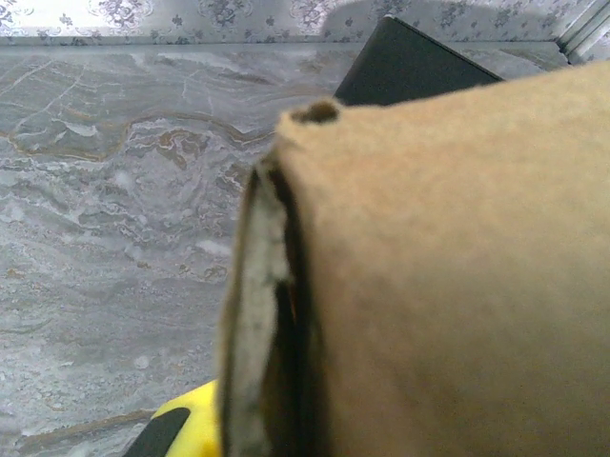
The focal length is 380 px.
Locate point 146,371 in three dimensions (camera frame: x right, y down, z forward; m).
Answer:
(-0.131, 0.114, 0.297)

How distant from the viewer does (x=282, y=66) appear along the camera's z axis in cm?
47.5

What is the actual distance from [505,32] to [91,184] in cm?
68.7

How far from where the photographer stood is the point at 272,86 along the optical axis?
45.7 cm

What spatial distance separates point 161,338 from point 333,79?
1.220 ft

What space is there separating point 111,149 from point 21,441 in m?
0.25

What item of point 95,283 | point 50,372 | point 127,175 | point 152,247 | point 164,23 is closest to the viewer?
point 50,372

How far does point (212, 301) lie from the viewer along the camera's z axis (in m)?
0.33

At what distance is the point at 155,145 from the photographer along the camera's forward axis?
0.38 m

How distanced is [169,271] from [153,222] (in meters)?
0.05

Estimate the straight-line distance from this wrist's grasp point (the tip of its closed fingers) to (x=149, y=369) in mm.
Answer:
255

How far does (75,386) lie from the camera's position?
281mm

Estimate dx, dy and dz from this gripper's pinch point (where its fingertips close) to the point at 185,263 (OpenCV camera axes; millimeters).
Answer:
(-115, -4, 248)

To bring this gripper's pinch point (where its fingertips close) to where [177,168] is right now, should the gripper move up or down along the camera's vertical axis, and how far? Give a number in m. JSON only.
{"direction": "up", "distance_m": 0.096}

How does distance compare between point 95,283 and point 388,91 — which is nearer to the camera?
point 95,283

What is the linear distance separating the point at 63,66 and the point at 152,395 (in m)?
0.35

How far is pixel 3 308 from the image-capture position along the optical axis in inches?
11.39

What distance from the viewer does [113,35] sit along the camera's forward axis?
16.94 inches

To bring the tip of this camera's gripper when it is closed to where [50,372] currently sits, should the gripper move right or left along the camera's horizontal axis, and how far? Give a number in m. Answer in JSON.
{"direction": "left", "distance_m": 0.198}

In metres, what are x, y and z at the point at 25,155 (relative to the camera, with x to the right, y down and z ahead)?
(-0.264, -0.068, 0.344)

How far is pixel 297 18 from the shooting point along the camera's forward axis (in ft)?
1.61

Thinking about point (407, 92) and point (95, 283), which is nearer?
point (95, 283)

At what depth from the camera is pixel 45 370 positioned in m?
0.28

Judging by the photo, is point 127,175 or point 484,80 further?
point 484,80

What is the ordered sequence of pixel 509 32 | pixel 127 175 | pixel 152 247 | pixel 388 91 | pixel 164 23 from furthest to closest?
pixel 509 32 > pixel 164 23 > pixel 388 91 > pixel 127 175 > pixel 152 247

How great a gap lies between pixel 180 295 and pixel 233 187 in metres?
0.12

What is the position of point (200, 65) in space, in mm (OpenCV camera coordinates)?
(-129, -195, 441)
